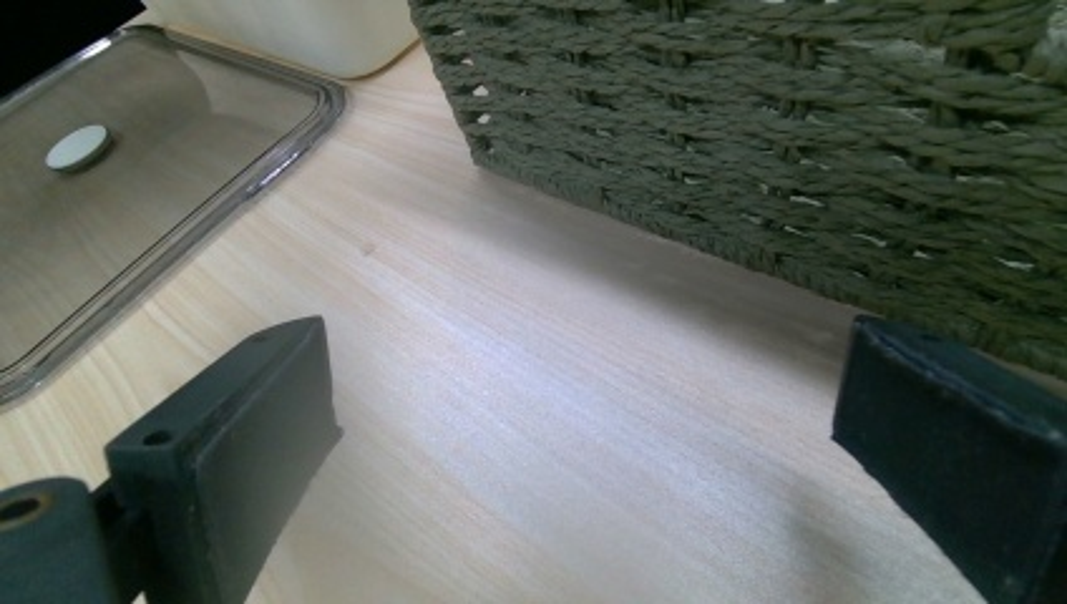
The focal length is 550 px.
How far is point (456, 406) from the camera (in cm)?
15.4
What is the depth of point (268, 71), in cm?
30.5
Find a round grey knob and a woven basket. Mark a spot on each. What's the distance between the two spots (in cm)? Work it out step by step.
Round grey knob: pixel (79, 149), depth ≈ 30.5 cm
Woven basket: pixel (783, 139), depth ≈ 11.7 cm
Gap in the image plane ≈ 31.3 cm
Depth gap = 30.5 - 11.7 = 18.8 cm
Straight-line distance = √(gap in the image plane² + depth gap²) = √(31.3² + 18.8²) = 36.5 cm
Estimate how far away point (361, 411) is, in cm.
16.2
